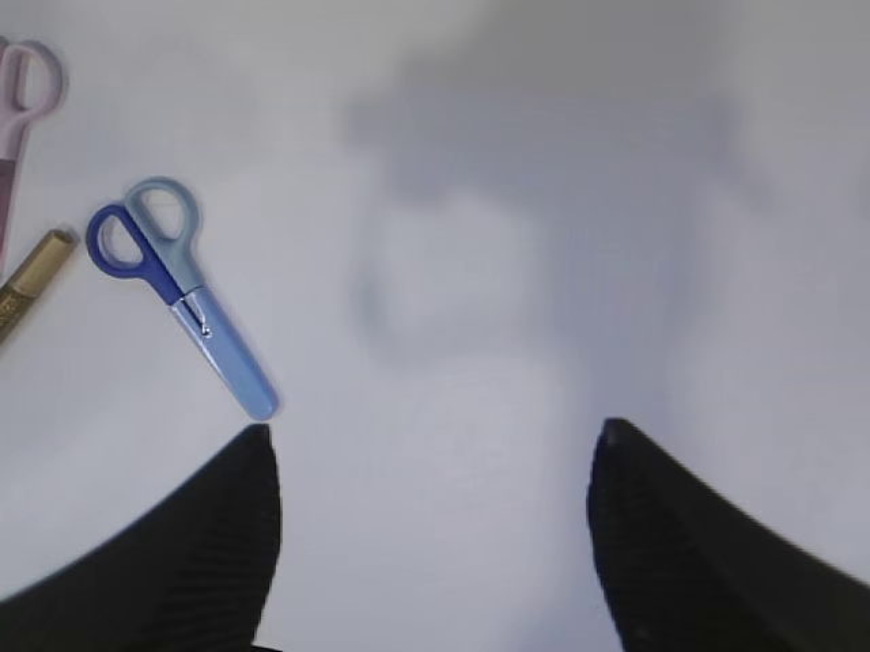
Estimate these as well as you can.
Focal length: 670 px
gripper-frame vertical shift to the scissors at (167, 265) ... Down 4.1 cm
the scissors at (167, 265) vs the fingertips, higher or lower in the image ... Higher
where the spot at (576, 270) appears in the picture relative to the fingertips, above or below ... Above
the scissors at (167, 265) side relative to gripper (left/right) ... Left
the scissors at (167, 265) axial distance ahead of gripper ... 19.4 cm
